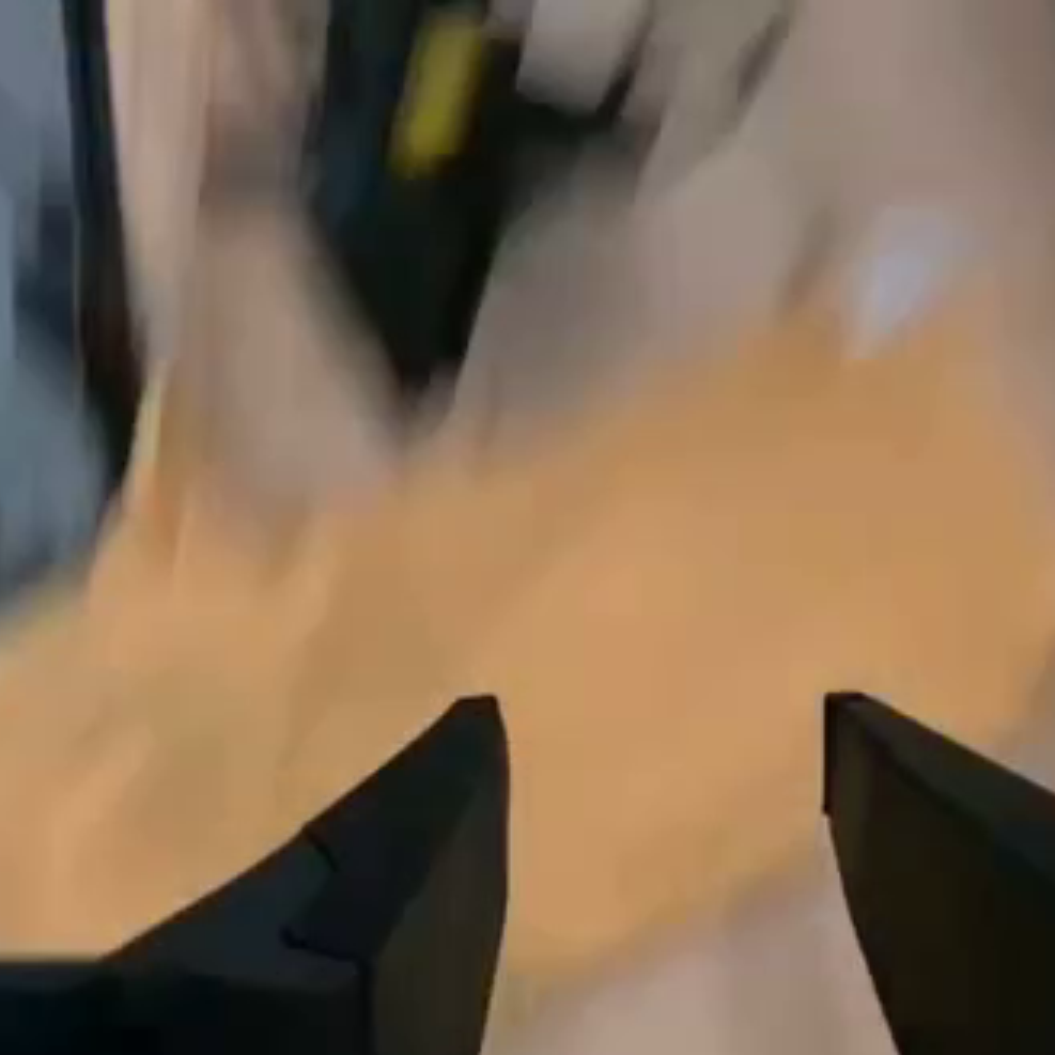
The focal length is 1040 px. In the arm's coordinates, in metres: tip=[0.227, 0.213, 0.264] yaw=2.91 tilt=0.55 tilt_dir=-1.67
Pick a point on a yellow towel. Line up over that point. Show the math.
Yellow towel: pixel (787, 533)
Where the gripper would land: (665, 768)
Offset right in the image: about 0.048 m
Offset up in the image: about 0.092 m
Image right, in the arm's axes = (cos(yaw), sin(yaw)) = (cos(2.91), sin(2.91)) = (-0.973, 0.230)
Image up, in the arm's axes = (-sin(yaw), cos(yaw)) = (-0.230, -0.973)
Move = offset right * image right + offset up * image up = 0.048 * (-0.973, 0.230) + 0.092 * (-0.230, -0.973) = (-0.068, -0.078) m
Target = tip + move = (0.227, 0.213) + (-0.068, -0.078) = (0.159, 0.135) m
Distance to move = sqrt((-0.068)^2 + (-0.078)^2) = 0.103 m
Lined up already (within 0.02 m)? 0.103 >= 0.02, so no
